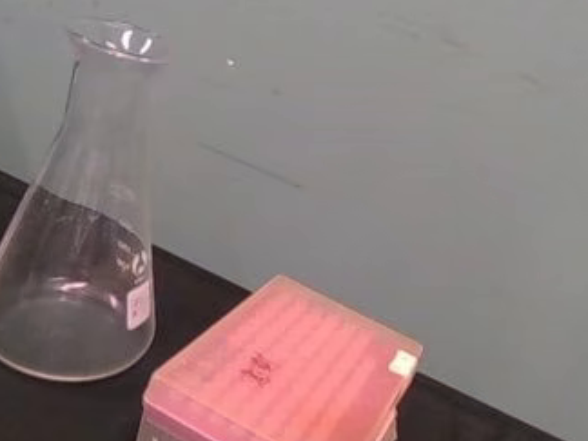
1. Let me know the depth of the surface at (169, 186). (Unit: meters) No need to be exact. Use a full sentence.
The distance between the lens and the surface at (169, 186) is 0.76 metres.
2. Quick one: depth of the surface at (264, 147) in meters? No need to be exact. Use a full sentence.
In camera coordinates, the surface at (264, 147) has a depth of 0.70 metres.
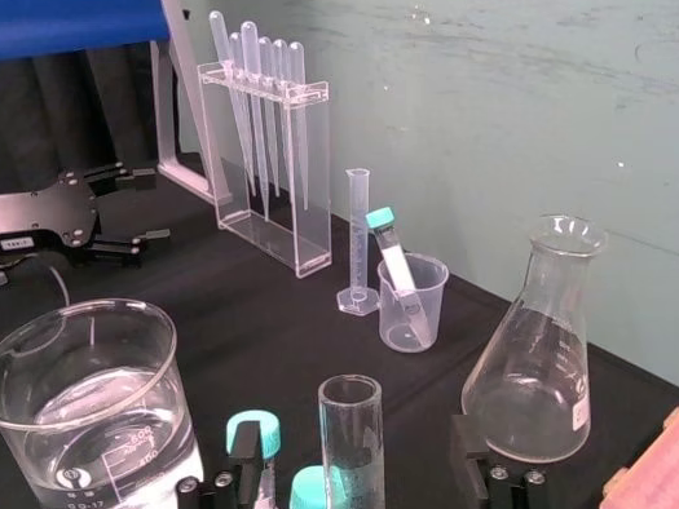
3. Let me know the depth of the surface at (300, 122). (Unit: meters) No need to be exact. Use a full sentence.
The distance between the lens and the surface at (300, 122) is 0.46 metres.
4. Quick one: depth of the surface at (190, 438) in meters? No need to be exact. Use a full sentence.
In camera coordinates, the surface at (190, 438) has a depth of 0.29 metres.
